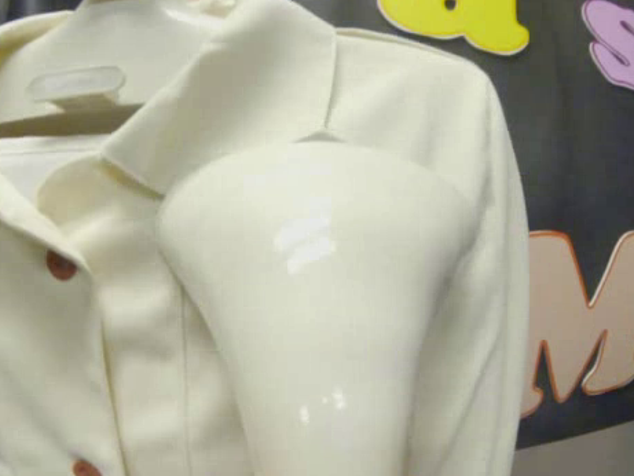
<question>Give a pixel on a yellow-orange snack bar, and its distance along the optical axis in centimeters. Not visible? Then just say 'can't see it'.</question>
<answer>can't see it</answer>
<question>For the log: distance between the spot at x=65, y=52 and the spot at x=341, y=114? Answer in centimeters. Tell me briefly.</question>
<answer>Straight line: 14.6 cm.</answer>
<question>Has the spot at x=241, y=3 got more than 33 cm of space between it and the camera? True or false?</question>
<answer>False</answer>
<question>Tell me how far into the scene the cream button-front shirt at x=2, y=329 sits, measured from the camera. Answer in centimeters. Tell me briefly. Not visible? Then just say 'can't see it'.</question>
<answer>Somewhere near 15.1 cm.</answer>
